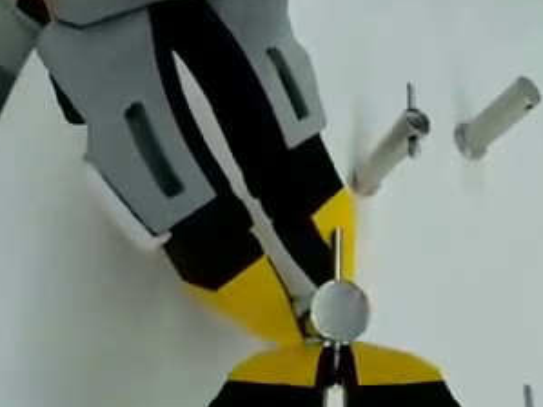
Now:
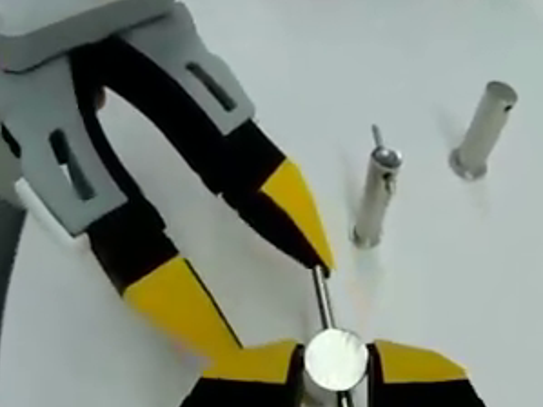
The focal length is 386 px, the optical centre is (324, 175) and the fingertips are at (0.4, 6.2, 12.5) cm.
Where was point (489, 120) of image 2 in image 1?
[507, 111]
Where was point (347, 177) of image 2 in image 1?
[358, 114]
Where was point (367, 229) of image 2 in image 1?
[368, 178]
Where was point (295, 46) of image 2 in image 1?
out of view
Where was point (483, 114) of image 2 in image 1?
[503, 103]
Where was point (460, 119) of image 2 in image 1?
[475, 95]
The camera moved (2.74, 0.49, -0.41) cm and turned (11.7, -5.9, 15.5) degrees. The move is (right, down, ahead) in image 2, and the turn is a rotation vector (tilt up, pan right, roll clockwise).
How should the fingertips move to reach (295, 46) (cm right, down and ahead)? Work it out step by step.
Match in image 1: out of view, so can't triangulate
Depth ≈ 32.4 cm
Right of the camera ≈ -2.5 cm
Down from the camera ≈ -11.3 cm
Offset = (right, down, depth) - fingertips = (-2.5, -11.3, 32.4) - (0.4, 6.2, 12.5) = (-2.9, -17.5, 19.9) cm
Between the fingers? no
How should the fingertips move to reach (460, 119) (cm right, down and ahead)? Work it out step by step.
Match in image 1: (475, 95)
Lens distortion: large, but it mostly cancels out here
With the camera's turn undone = (475, 95) rotated by (-11.7, 5.9, -15.5) degrees = (500, 129)
Parallax in x = 500 - 460 = 40 px
Pixels from centre = 500 - 324 = 176 px
Depth = (focal length · move right - pixels from centre · move ahead) / parallax = (386 · 2.74 - 176 · (-0.41)) / 40 = (1057.64 - (-72.16)) / 40 = 1129.8 / 40 = 28.2 cm
Right of the camera ≈ 10.5 cm
Down from the camera ≈ -4.3 cm
Offset = (right, down, depth) - fingertips = (10.5, -4.3, 28.2) - (0.4, 6.2, 12.5) = (10.1, -10.5, 15.7) cm
Between the fingers? no
